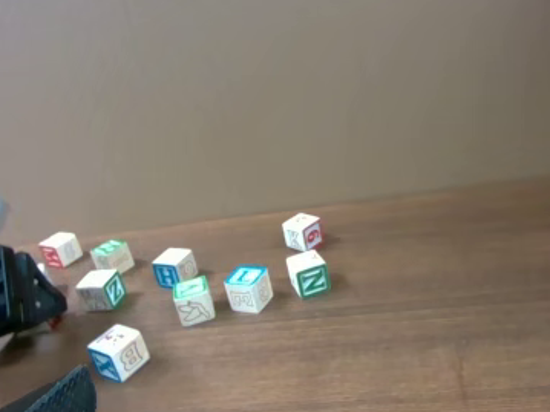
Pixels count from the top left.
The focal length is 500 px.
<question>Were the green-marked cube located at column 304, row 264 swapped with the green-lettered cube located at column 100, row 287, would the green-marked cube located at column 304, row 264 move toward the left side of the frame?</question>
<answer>Yes</answer>
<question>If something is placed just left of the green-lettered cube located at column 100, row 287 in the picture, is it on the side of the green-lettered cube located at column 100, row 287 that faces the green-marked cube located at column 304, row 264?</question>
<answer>No</answer>
